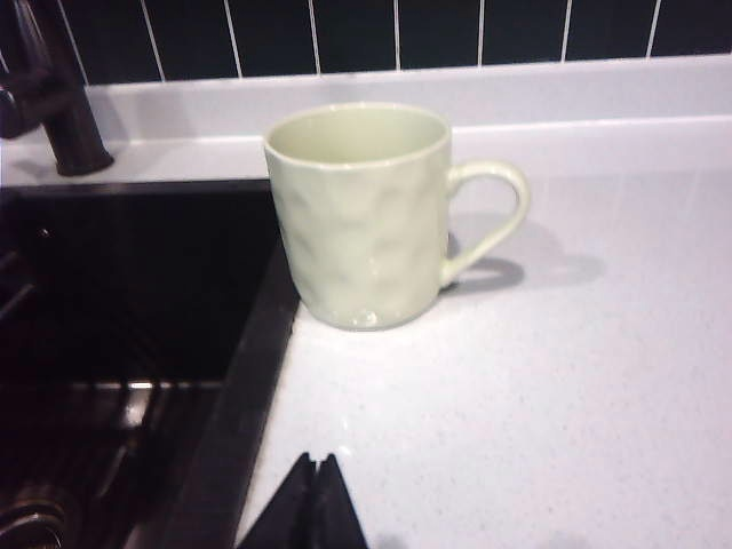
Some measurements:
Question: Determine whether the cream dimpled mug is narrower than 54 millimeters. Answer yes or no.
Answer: no

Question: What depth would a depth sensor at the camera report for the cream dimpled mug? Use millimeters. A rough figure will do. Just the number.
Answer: 226

